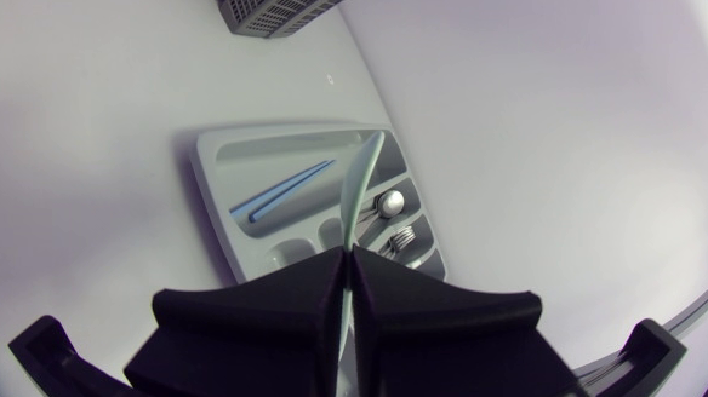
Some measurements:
Input: In this picture, how far from the camera is point column 569, row 199 in centimetres? Answer in a sentence.
Output: The estimated depth of point column 569, row 199 from the camera is 52.8 centimeters.
Input: Point column 281, row 70 and point column 161, row 143: which of them is farther from the lens? Answer in a sentence.
Output: In terms of distance to the camera, between point column 281, row 70 and point column 161, row 143 the larger belongs to point column 281, row 70.
Input: Of point column 283, row 281 and point column 510, row 97, which one is farther from the camera? Answer in a sentence.
Output: As for point column 510, row 97 and point column 283, row 281, the farther away is point column 510, row 97.
Input: What depth does the camera see point column 395, row 85 at in centimetres? Answer in a sentence.
Output: Point column 395, row 85 has a depth from the camera of 67.9 centimeters.
Input: Work out how far point column 477, row 98 is from the camera's viewpoint. In centimetres, please. Answer in a sentence.
Output: The camera sees point column 477, row 98 at a depth of 59.4 centimeters.
